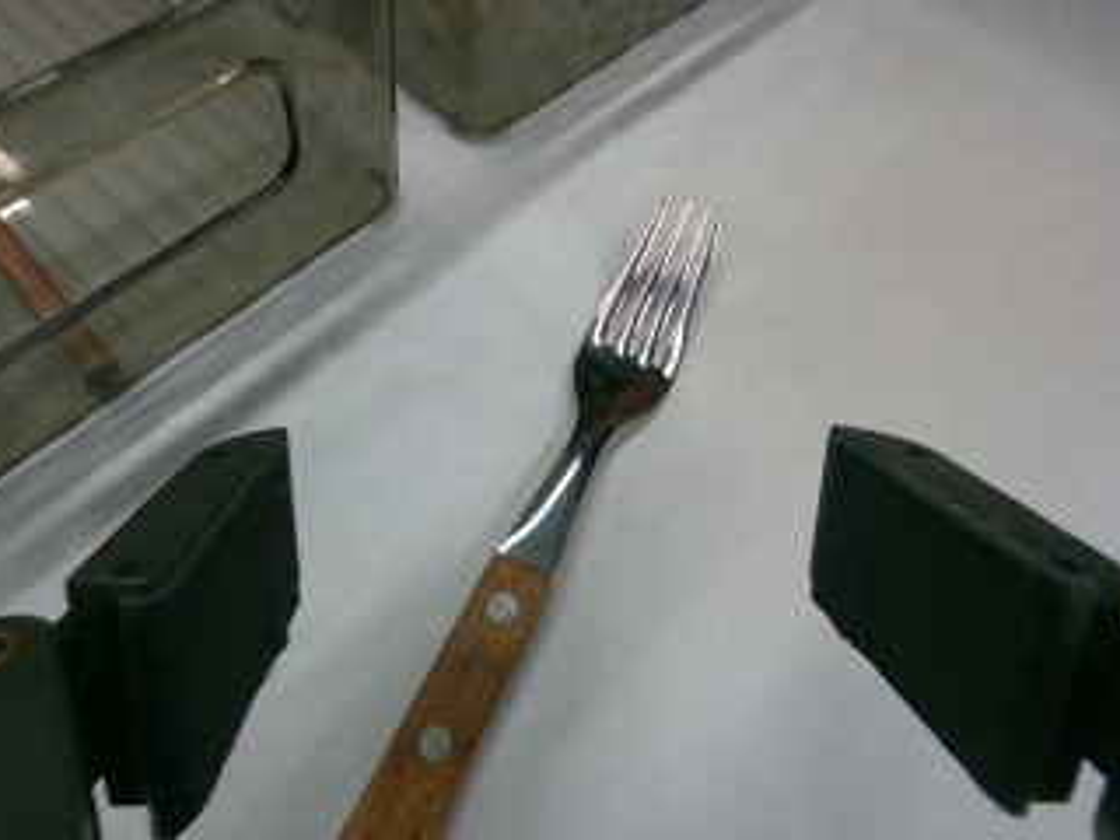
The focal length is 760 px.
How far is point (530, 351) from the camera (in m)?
0.189
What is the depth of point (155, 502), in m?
0.079
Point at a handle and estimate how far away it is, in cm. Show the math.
Pixel: (407, 799)
Opposite edges: (423, 694), (485, 725)
Size in the image = √((485 − 423)² + (725 − 694)²) = 69 px
True size ≈ 1.3 cm
Depth = focal length × true size / size in the image = 760 × 1.3 / 69 = 14.3 cm
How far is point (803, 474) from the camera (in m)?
0.178
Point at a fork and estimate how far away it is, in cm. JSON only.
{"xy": [628, 358], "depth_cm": 18.8}
